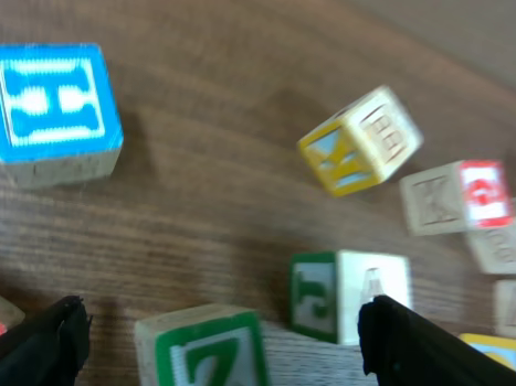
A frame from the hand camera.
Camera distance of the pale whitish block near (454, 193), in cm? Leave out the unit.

15.4

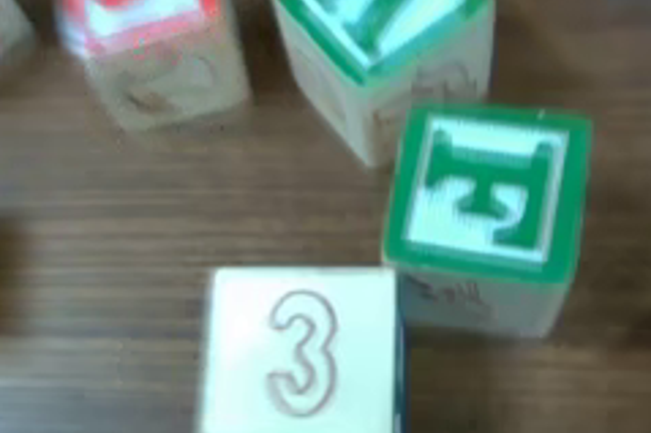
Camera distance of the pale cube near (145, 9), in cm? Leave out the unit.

17.3

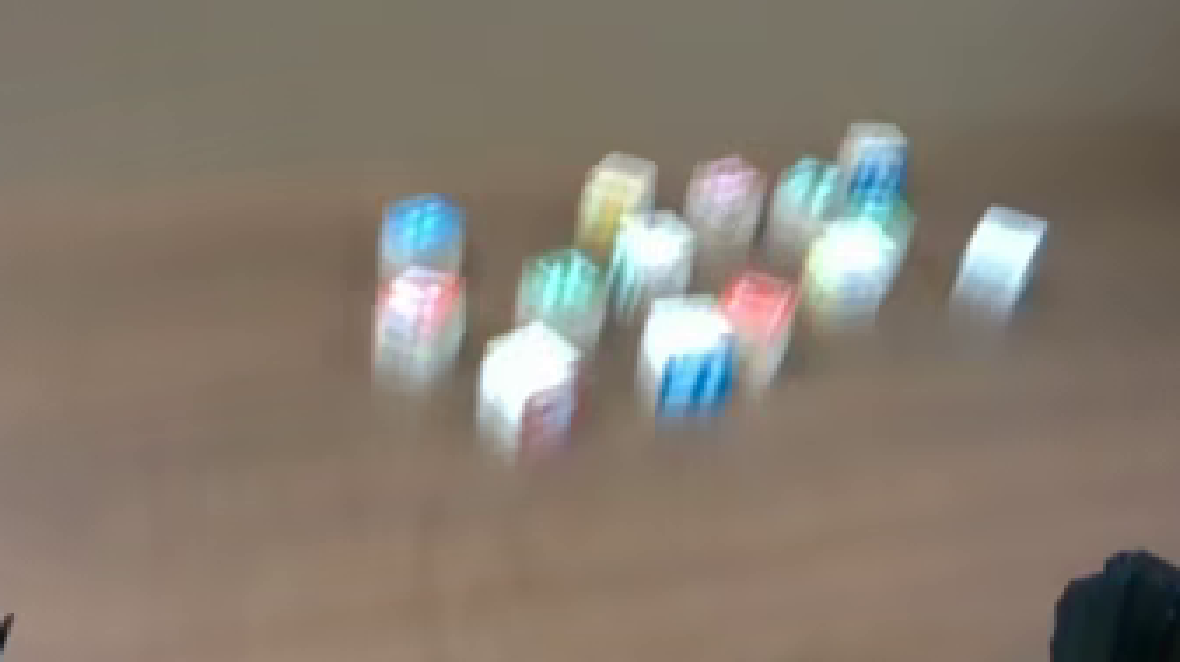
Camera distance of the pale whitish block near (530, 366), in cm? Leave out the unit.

46.1

